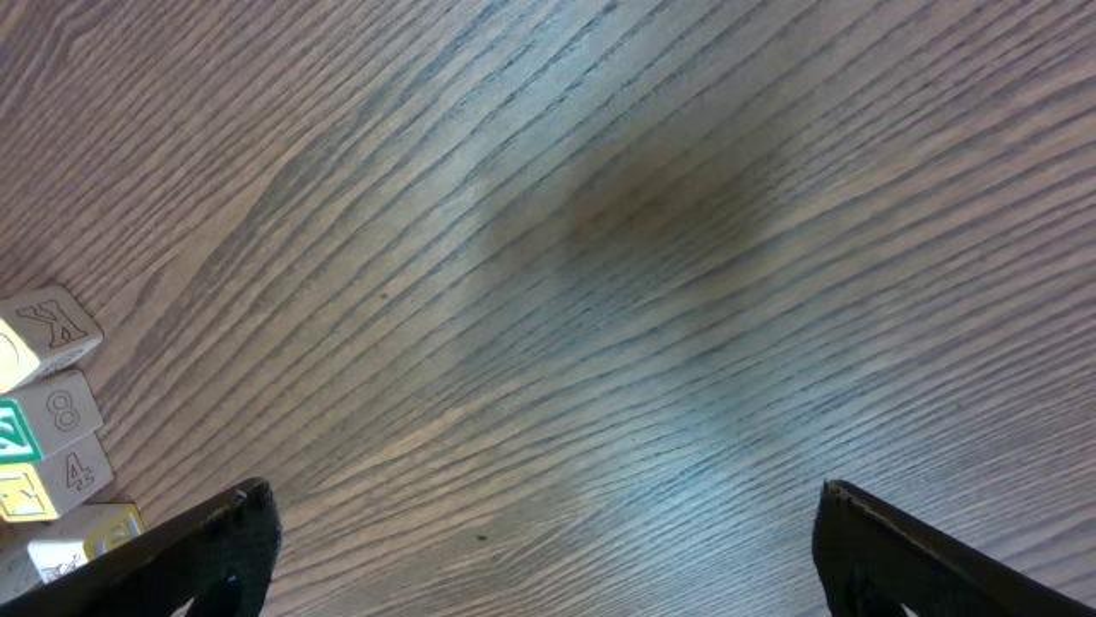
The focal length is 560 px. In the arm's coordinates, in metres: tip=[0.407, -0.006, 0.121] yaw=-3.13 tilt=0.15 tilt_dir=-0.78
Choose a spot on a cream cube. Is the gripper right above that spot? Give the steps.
Cream cube: at (96, 528)
Where the gripper would land: (578, 290)
Gap right in the image: about -0.226 m
Gap up in the image: about -0.123 m
Image right, in the arm's axes = (cos(yaw), sin(yaw)) = (cos(-3.13), sin(-3.13)) = (-1.000, -0.012)
Image up, in the arm's axes = (-sin(yaw), cos(yaw)) = (0.012, -1.000)
Move = gap right * image right + gap up * image up = -0.226 * (-1.000, -0.012) + (-0.123) * (0.012, -1.000) = (0.225, 0.126) m
Target = tip + move = (0.407, -0.006) + (0.225, 0.126) = (0.632, 0.120) m
Distance to move = sqrt(0.225^2 + 0.126^2) = 0.258 m
Lined up (within 0.02 m)? 0.258 >= 0.02, so no
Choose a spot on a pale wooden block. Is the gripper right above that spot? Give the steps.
Pale wooden block: at (47, 487)
Where the gripper would land: (578, 290)
Gap right in the image: about -0.234 m
Gap up in the image: about -0.093 m
Image right, in the arm's axes = (cos(yaw), sin(yaw)) = (cos(-3.13), sin(-3.13)) = (-1.000, -0.012)
Image up, in the arm's axes = (-sin(yaw), cos(yaw)) = (0.012, -1.000)
Move = gap right * image right + gap up * image up = -0.234 * (-1.000, -0.012) + (-0.093) * (0.012, -1.000) = (0.233, 0.096) m
Target = tip + move = (0.407, -0.006) + (0.233, 0.096) = (0.640, 0.090) m
Distance to move = sqrt(0.233^2 + 0.096^2) = 0.252 m
Lined up (within 0.02 m)? 0.252 >= 0.02, so no
